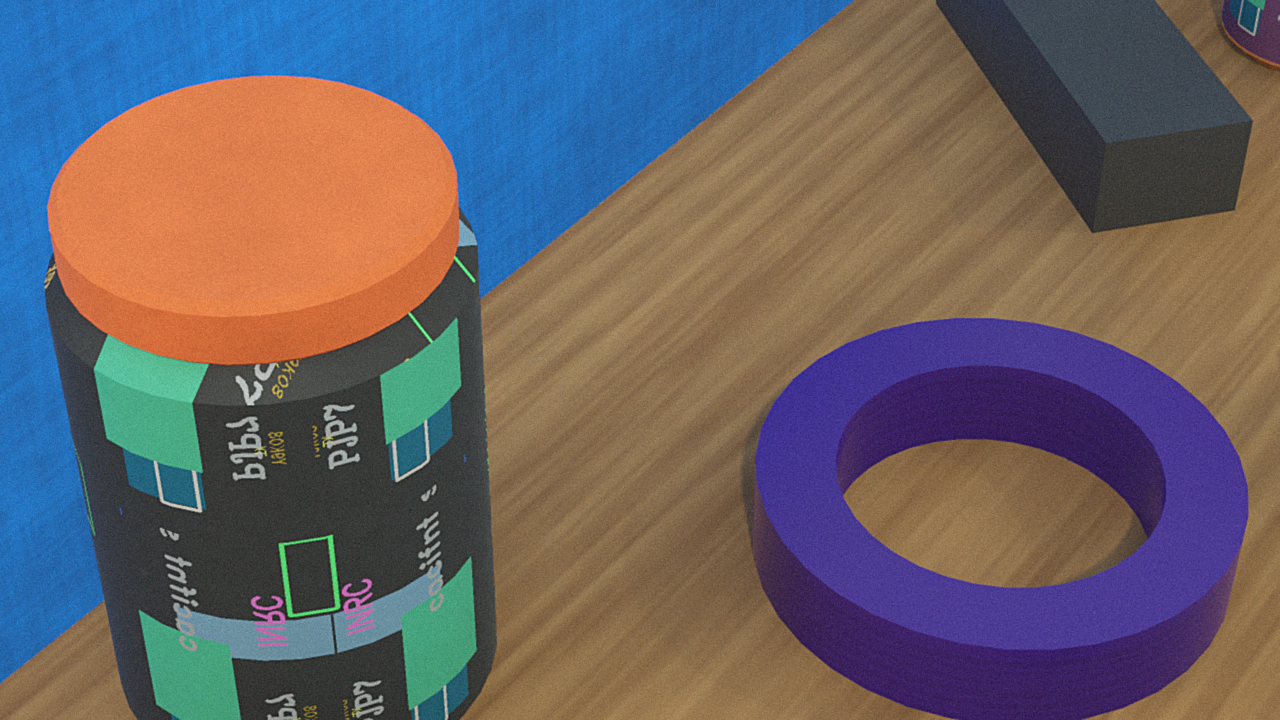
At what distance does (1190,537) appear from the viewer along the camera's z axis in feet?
1.75

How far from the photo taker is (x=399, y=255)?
43.5 centimetres

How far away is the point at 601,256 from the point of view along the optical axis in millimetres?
652

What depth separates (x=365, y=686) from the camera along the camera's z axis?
48.6cm

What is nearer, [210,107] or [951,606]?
[210,107]

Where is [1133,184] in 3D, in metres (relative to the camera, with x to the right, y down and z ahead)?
(0.136, -0.048, 0.653)

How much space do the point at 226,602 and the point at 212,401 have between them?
0.05m

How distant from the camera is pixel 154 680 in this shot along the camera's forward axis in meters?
0.49

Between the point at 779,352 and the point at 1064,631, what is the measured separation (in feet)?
0.45

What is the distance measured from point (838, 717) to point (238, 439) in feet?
0.52

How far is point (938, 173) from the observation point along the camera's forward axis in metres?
0.68

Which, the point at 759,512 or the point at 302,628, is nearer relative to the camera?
the point at 302,628

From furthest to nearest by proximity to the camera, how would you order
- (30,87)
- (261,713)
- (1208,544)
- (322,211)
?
(30,87) → (1208,544) → (261,713) → (322,211)

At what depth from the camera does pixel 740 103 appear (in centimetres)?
71.0

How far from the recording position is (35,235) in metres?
0.75

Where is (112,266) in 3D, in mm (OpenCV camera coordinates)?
(-96, -17, 431)

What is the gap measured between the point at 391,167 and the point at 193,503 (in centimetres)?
7.4
